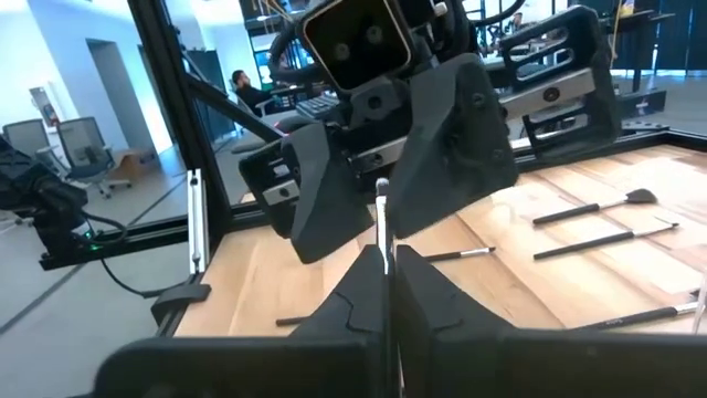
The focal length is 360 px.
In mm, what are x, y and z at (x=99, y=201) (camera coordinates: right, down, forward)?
(-2682, 2, 3809)

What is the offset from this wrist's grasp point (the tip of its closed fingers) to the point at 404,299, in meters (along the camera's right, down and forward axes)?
(0.002, 0.003, -0.028)

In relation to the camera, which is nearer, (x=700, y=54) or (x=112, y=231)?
(x=112, y=231)

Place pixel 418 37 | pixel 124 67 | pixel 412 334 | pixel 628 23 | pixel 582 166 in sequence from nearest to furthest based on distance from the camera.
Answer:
pixel 412 334, pixel 418 37, pixel 582 166, pixel 628 23, pixel 124 67

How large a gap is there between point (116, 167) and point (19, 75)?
126.9 cm

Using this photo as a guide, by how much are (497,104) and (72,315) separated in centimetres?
257.9

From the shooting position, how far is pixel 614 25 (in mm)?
3575

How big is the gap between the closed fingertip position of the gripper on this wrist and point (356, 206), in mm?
65

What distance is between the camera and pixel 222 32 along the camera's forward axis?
4307 mm

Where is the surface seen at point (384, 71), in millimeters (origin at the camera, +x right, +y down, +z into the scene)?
(18, -68, 187)

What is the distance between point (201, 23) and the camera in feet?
14.016

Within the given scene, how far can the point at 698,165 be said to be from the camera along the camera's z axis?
1.586 ft

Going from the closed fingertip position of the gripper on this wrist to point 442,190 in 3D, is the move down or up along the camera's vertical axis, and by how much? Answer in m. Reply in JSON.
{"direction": "up", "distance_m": 0.022}

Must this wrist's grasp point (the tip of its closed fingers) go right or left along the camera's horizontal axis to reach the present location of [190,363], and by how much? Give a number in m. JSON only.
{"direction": "left", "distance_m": 0.026}

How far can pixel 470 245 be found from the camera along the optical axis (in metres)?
0.400

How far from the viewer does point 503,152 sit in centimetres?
14.8

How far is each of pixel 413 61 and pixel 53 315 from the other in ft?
8.715

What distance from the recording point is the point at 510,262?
0.357m

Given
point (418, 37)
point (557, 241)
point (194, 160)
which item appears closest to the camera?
point (418, 37)

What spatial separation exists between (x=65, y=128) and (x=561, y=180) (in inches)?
179.77

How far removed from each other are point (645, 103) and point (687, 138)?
152.26 inches

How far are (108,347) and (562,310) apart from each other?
79.70 inches

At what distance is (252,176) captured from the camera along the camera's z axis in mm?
208

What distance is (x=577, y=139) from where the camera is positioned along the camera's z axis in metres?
0.159

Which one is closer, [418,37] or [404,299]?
[404,299]

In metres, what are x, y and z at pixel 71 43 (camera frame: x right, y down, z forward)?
(-3.226, -1.827, 4.106)

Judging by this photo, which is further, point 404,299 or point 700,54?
point 700,54
